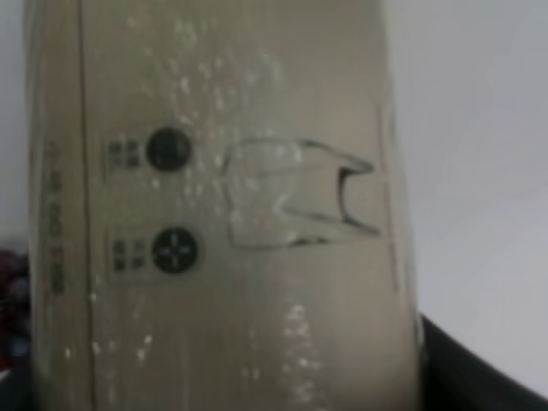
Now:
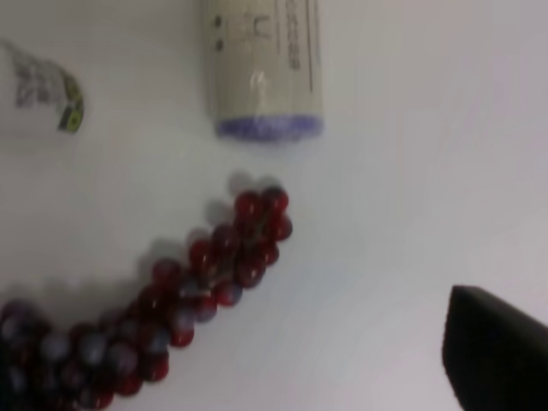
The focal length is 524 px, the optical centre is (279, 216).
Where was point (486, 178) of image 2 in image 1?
[499, 145]
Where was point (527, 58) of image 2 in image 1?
[532, 49]
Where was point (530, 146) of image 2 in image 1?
[536, 120]
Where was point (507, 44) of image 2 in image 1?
[514, 37]
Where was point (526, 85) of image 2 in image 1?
[531, 70]
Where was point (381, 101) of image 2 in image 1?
[410, 77]
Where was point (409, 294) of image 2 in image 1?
[432, 242]
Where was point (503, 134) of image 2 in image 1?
[512, 109]
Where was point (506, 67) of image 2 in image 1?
[514, 55]
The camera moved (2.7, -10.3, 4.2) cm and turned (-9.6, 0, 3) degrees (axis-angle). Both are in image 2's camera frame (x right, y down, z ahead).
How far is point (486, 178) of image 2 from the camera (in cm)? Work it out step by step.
In image 1: (499, 145)
Lens distortion: small
With the camera's turn undone = (499, 145) rotated by (9.6, 0, -3) degrees = (501, 41)
Shift in y = 41 - 178 = -137 px
Pixels from centre = 41 - 216 = -175 px
Depth = (focal length * move down - pixels from centre * move ahead) / shift = (524 * (-10.3) - (-175) * 4.2) / (-137) = (-5397.2 - (-735)) / (-137) = -4662.2 / (-137) = 34.0 cm
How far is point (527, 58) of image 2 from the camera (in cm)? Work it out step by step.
In image 1: (532, 49)
Lens distortion: small
With the camera's turn undone = (532, 49) rotated by (9.6, 0, -3) degrees = (539, -69)
Shift in y = -69 - 58 = -127 px
Pixels from centre = -69 - 216 = -285 px
Depth = (focal length * move down - pixels from centre * move ahead) / shift = (524 * (-10.3) - (-285) * 4.2) / (-127) = (-5397.2 - (-1197)) / (-127) = -4200.2 / (-127) = 33.1 cm
